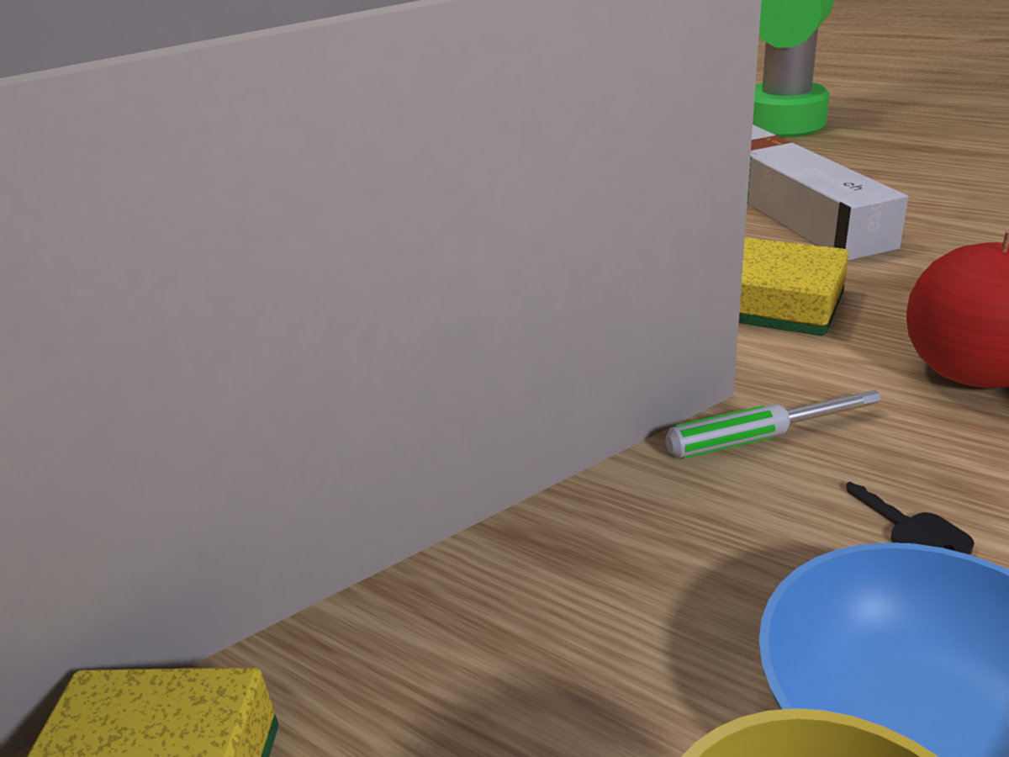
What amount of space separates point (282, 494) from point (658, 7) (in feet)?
0.775

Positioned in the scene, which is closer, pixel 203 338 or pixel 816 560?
pixel 203 338

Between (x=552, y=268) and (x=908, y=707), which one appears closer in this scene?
(x=908, y=707)

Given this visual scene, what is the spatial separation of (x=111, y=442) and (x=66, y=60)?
0.266m

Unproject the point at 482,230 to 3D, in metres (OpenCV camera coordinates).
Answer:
(-0.009, -0.057, 0.337)

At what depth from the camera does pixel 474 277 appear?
1.129 ft

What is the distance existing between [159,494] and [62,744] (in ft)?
0.273

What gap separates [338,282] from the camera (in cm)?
31.2

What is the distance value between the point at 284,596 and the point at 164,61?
207mm

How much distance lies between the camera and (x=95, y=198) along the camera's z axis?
0.840 feet

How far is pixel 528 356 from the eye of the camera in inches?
14.85

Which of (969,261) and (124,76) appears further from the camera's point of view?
(969,261)

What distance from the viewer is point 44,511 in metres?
0.286

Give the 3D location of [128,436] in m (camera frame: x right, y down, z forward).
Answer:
(-0.124, 0.019, 0.291)

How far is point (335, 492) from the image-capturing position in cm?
34.9

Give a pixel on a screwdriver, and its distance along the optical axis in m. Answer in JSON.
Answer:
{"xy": [753, 425], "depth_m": 0.427}

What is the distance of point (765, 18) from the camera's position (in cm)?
78.8

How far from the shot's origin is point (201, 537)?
32.3cm

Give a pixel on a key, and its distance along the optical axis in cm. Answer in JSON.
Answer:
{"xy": [916, 525], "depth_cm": 37.4}
